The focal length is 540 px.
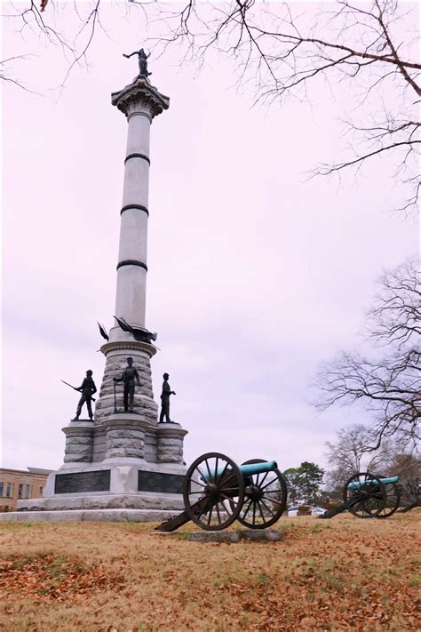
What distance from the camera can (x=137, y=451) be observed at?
1619 centimetres

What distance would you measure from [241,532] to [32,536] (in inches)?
152

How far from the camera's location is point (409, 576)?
24.0ft

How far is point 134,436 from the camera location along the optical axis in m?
16.3

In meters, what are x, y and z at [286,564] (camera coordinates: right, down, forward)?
(1.06, 3.48, 7.55)

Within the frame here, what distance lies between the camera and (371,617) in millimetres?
6090

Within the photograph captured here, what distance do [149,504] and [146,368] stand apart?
5381 millimetres

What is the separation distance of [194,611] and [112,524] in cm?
662

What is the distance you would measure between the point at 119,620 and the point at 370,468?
11992 mm

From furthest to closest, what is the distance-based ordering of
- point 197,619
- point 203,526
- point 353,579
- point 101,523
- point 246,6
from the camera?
point 101,523 > point 203,526 > point 353,579 > point 197,619 > point 246,6

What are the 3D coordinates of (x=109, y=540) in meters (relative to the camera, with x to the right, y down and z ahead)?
(-1.77, 3.94, 9.49)

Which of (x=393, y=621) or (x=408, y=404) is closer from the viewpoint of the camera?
(x=393, y=621)

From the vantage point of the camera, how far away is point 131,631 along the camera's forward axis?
554 centimetres

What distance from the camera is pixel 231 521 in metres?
9.00

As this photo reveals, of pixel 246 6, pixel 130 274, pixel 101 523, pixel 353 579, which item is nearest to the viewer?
pixel 246 6

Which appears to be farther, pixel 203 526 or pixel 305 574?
pixel 203 526

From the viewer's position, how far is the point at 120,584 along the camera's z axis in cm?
685

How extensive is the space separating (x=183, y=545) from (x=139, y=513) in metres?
4.73

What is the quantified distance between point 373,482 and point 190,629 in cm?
1102

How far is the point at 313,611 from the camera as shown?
20.5 feet

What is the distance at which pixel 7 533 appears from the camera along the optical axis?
1055 cm

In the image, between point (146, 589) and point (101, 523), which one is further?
point (101, 523)

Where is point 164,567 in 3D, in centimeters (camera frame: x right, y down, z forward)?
(-63, 345, 740)
